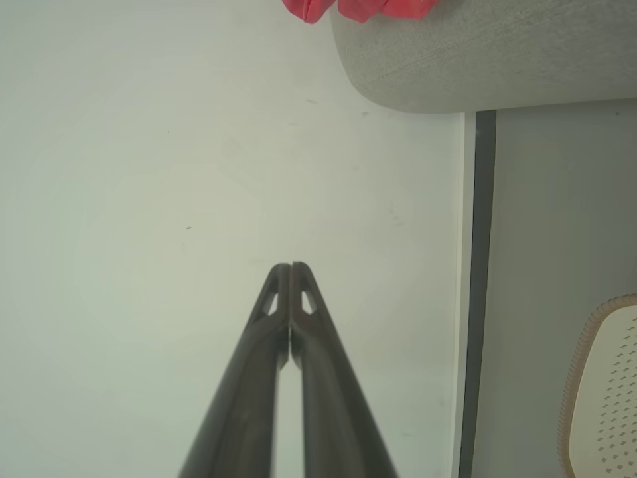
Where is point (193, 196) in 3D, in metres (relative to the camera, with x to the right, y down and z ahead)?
(-0.222, -0.075, 0.578)

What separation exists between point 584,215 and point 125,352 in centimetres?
81.8

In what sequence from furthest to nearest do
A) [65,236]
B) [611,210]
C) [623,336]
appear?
1. [65,236]
2. [611,210]
3. [623,336]

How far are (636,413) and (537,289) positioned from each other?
221mm

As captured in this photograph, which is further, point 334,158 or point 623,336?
point 334,158

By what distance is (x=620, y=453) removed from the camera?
411 mm

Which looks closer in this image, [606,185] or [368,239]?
[606,185]

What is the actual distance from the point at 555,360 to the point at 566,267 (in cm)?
16.9

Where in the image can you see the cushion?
[527, 52]

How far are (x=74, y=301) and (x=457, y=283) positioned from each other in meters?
0.78

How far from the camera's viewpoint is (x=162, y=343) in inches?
24.49

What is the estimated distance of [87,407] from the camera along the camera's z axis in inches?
24.34

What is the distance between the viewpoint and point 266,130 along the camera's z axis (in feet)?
1.91

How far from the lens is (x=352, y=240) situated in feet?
2.16

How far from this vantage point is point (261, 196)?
0.60 metres

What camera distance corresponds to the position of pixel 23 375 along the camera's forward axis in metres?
0.58

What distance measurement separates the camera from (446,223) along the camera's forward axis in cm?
69.2

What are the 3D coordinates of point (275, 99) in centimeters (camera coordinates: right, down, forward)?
(-7.3, -23.8, 57.4)
